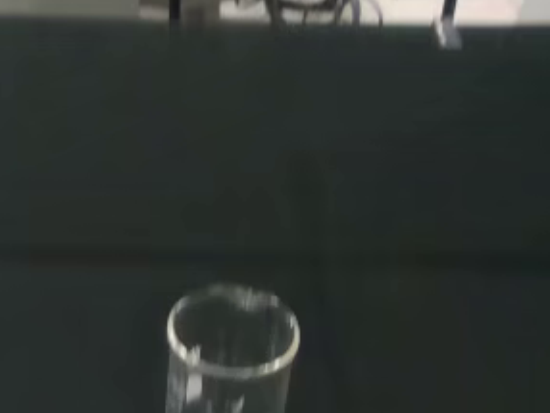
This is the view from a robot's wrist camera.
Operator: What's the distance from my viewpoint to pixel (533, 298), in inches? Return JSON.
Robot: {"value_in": 32}
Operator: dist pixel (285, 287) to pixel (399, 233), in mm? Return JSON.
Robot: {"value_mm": 106}
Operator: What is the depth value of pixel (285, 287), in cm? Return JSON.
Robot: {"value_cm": 79}
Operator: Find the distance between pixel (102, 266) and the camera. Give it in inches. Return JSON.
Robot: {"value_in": 31}
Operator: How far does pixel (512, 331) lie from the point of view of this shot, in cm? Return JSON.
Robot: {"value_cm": 77}
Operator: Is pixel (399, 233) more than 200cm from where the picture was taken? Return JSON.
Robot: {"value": false}
